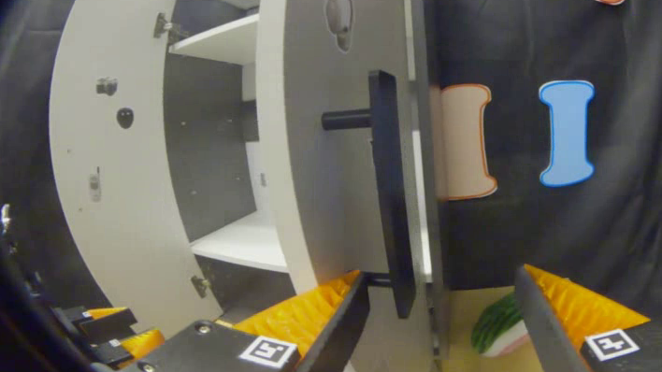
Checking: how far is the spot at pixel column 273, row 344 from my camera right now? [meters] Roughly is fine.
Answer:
about 0.09 m
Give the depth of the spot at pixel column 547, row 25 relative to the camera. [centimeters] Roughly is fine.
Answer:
about 45 cm
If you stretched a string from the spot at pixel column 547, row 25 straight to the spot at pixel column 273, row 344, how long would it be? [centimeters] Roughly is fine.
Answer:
about 77 cm
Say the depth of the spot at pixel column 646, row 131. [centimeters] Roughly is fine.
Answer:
about 39 cm
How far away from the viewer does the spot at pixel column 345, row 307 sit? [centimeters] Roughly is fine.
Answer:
about 12 cm
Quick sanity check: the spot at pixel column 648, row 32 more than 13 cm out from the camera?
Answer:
yes
